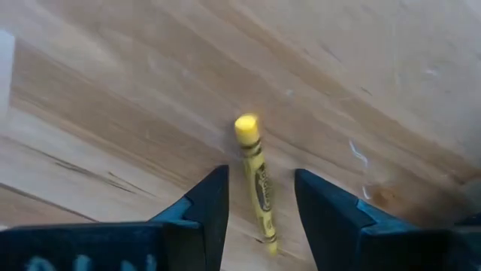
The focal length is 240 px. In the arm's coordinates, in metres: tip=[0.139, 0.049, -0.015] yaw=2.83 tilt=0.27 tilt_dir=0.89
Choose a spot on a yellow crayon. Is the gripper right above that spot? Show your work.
Yellow crayon: pixel (255, 188)
Spot straight below the gripper: (268, 177)
Offset right in the image: about -0.006 m
Offset up in the image: about -0.005 m
Image right, in the arm's axes = (cos(yaw), sin(yaw)) = (cos(2.83), sin(2.83)) = (-0.952, 0.307)
Image up, in the arm's axes = (-sin(yaw), cos(yaw)) = (-0.307, -0.952)
Move = offset right * image right + offset up * image up = -0.006 * (-0.952, 0.307) + (-0.005) * (-0.307, -0.952) = (0.007, 0.003) m
Target = tip + move = (0.139, 0.049) + (0.007, 0.003) = (0.146, 0.052) m
Distance to move = sqrt(0.007^2 + 0.003^2) = 0.008 m
Lined up (within 0.02 m)? 0.008 < 0.02, so yes
